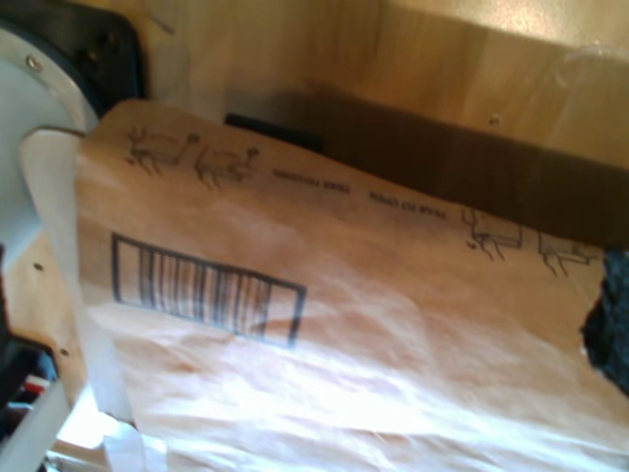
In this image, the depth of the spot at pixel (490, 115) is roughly 26.4 centimeters.
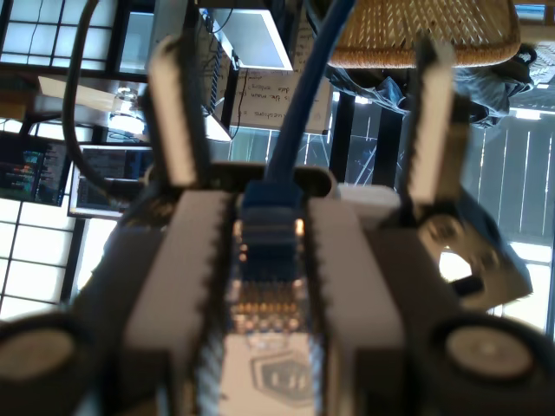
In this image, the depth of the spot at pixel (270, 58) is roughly 190.1 centimeters.
